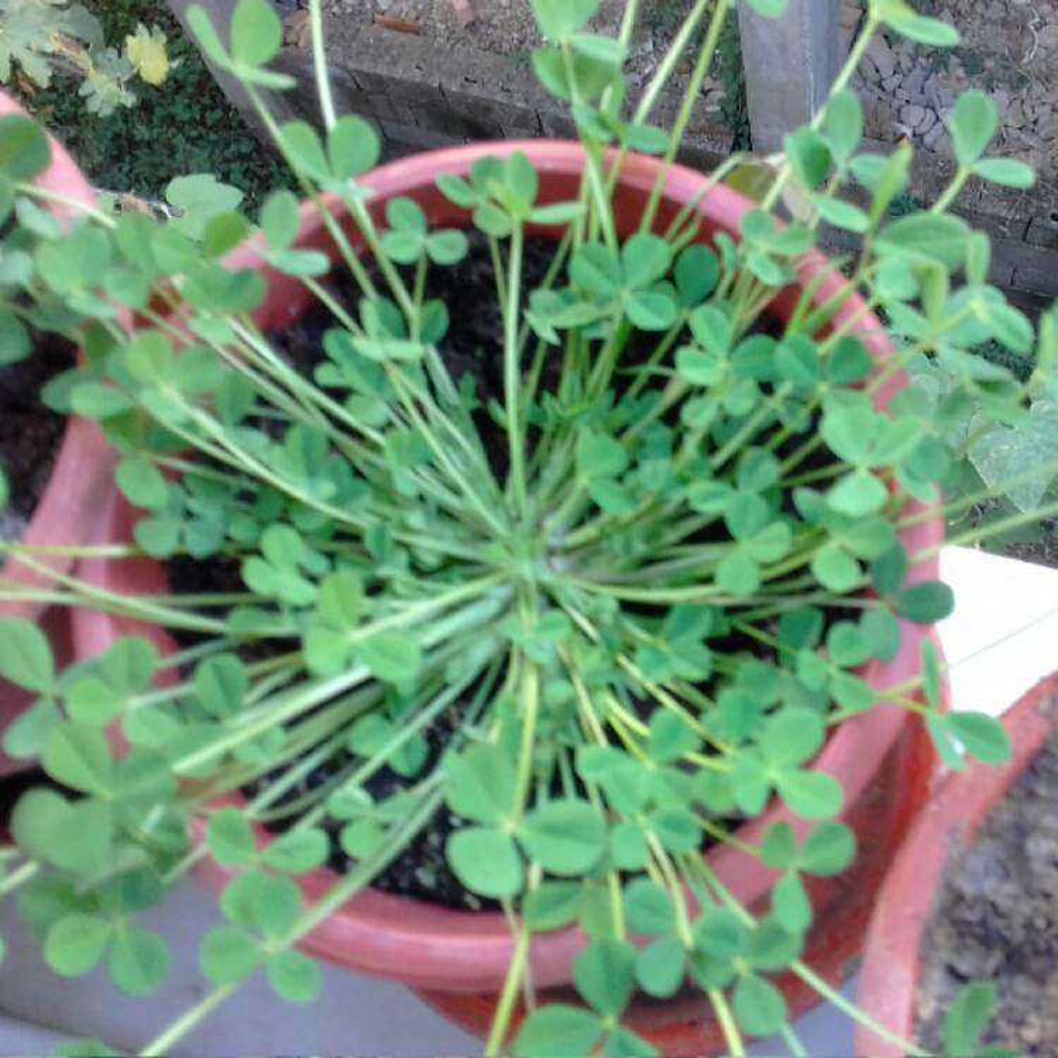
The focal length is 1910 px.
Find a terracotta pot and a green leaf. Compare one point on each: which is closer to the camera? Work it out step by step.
Terracotta pot: pixel (844, 755), depth ≈ 53.2 cm
Green leaf: pixel (64, 830), depth ≈ 47.7 cm
Compare the depths: 47.7 < 53.2
Closer: green leaf
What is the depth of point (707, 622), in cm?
54.5
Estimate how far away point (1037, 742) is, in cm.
59.1
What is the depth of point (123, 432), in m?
0.542
